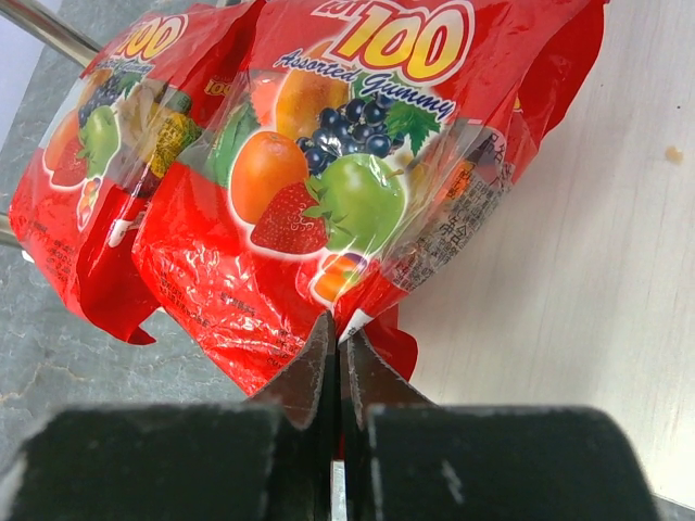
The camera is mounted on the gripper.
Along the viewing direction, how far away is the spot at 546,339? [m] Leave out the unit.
0.160
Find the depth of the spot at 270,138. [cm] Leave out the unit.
15.2
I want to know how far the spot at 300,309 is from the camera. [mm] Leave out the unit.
137
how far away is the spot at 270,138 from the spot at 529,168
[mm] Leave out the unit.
107
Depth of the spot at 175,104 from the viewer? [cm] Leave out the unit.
18.3
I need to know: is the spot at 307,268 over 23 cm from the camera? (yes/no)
No.
